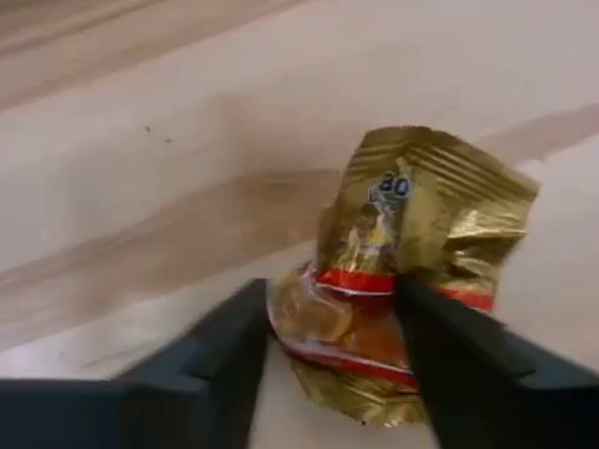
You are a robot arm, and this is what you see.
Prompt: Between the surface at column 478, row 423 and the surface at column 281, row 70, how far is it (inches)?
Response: 3.2

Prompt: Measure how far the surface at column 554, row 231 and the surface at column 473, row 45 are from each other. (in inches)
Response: 2.0

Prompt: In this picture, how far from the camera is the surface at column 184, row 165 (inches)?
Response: 3.8

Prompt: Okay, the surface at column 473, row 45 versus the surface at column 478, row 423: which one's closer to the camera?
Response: surface at column 478, row 423

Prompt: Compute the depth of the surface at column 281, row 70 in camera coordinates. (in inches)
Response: 3.7

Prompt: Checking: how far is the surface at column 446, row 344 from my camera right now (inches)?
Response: 3.0

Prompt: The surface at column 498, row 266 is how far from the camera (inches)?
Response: 3.5

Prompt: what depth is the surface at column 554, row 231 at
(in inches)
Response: 4.1

